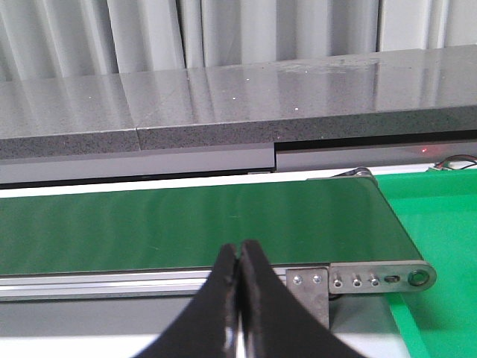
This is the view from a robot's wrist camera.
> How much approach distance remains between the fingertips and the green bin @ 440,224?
281 mm
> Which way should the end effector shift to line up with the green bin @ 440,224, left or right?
right
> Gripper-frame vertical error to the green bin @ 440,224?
140 mm down
